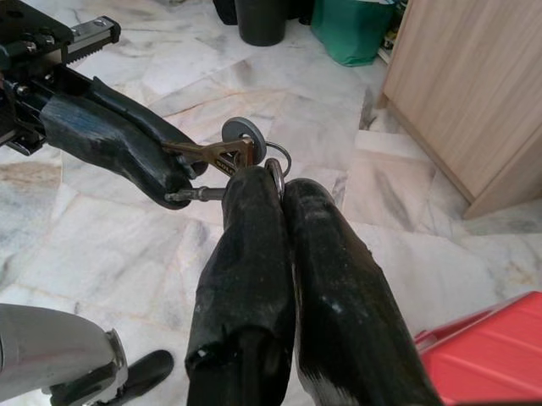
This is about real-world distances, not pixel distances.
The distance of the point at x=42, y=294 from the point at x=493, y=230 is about 1319 mm.
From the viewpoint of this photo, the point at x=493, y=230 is 1053 mm away.
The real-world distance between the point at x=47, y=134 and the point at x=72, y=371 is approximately 339 mm.
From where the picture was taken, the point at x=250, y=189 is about 79 mm away.
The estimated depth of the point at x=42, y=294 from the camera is 912 mm.
